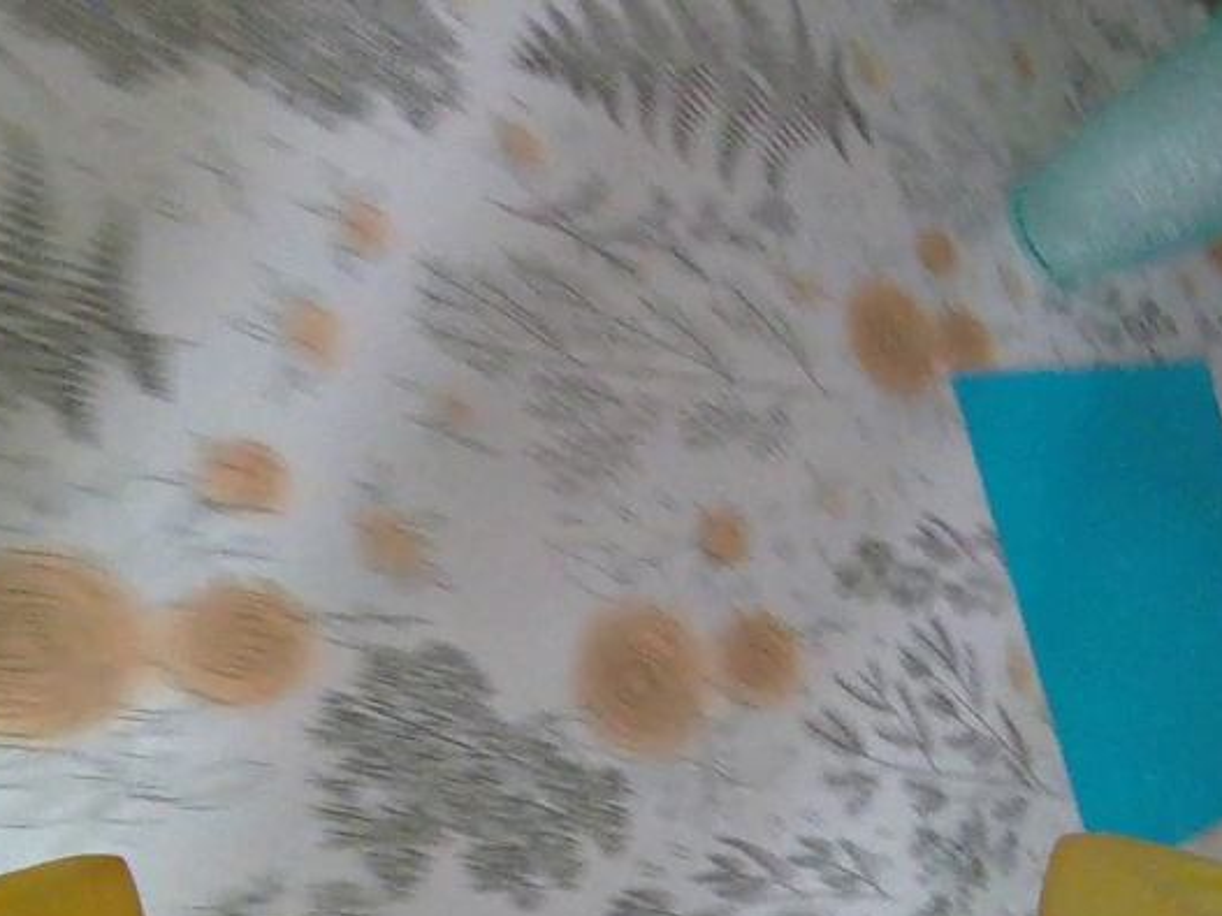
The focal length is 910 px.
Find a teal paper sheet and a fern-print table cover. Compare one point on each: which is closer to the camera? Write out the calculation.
Teal paper sheet: at (1144, 573), depth ≈ 37.7 cm
Fern-print table cover: at (580, 302), depth ≈ 27.1 cm
Comparison: 27.1 < 37.7
Closer: fern-print table cover
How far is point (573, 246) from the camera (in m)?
0.274
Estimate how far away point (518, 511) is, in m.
0.245
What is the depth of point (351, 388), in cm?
23.0
